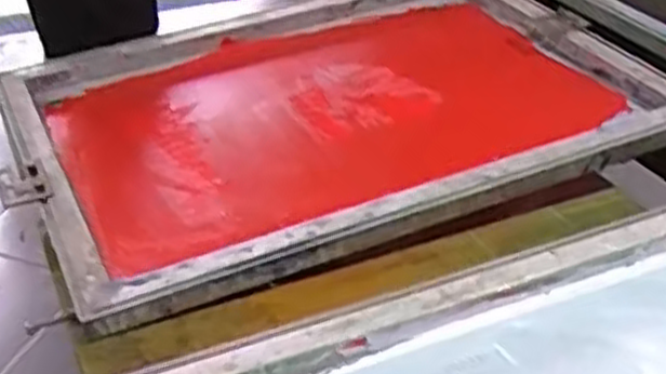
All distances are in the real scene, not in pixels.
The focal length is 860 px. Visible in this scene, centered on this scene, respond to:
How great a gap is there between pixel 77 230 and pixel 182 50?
0.51 m

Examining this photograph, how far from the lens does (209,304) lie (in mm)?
761

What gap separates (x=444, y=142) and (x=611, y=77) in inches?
9.89

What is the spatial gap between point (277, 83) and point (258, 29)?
0.644ft

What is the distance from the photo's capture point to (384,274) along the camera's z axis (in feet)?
2.70

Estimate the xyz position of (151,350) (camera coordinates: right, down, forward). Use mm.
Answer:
(-155, 140, 723)

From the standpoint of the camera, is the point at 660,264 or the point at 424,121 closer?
the point at 660,264

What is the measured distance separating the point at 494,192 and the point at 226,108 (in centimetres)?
36.9

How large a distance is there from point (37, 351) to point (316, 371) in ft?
5.13

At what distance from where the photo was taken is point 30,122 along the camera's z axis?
1.05 m

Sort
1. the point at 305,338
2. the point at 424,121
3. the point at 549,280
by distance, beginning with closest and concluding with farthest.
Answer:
the point at 305,338, the point at 549,280, the point at 424,121

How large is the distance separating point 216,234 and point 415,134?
296 mm

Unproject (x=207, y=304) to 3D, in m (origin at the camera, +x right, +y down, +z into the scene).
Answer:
(-0.113, 0.105, 0.761)

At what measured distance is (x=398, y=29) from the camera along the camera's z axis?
49.92 inches

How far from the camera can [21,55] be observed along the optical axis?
4.323 ft

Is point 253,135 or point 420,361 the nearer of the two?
point 420,361

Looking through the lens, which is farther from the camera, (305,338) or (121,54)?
(121,54)

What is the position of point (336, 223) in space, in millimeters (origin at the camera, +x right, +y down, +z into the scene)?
(3, 35, 819)

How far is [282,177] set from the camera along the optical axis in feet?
3.17

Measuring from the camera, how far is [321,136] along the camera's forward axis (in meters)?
1.03

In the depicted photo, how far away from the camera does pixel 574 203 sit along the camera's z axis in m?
0.94

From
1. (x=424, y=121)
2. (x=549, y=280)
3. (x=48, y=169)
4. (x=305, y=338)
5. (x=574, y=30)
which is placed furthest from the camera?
(x=574, y=30)

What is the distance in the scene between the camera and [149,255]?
33.13 inches
